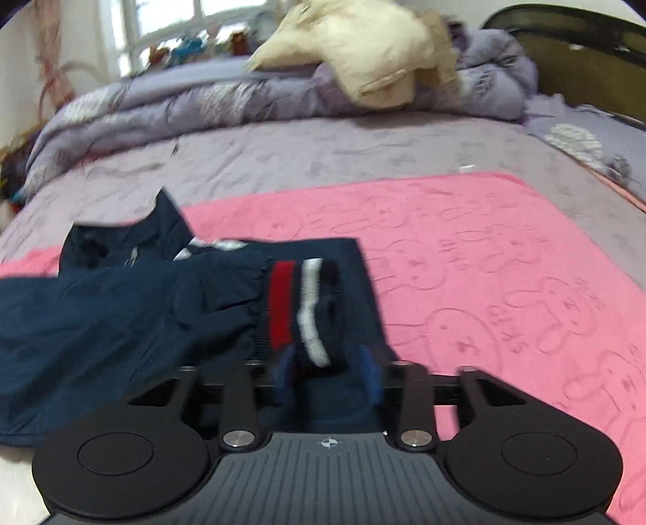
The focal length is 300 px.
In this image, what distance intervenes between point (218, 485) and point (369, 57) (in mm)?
727

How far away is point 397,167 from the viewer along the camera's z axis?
47.4 cm

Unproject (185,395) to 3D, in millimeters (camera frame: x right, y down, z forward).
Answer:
(-38, 31, 70)

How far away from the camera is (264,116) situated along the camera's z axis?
69.9cm

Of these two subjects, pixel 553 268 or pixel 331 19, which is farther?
pixel 331 19

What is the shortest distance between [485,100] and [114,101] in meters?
1.10

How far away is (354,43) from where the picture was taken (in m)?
0.54

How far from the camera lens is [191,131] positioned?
70.0 cm

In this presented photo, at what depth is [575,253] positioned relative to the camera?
0.28 metres

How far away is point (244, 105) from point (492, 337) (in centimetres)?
75.7

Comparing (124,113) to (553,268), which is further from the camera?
(124,113)

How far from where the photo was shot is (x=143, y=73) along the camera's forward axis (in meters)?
1.88

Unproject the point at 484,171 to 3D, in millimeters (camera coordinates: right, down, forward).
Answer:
(273, -189, 457)

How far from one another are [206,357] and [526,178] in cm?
55.9

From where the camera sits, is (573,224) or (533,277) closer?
(533,277)

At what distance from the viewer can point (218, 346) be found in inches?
6.41

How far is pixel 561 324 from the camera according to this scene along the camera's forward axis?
20.6 cm

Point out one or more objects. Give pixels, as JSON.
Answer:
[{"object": "dark headboard", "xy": [586, 53]}]
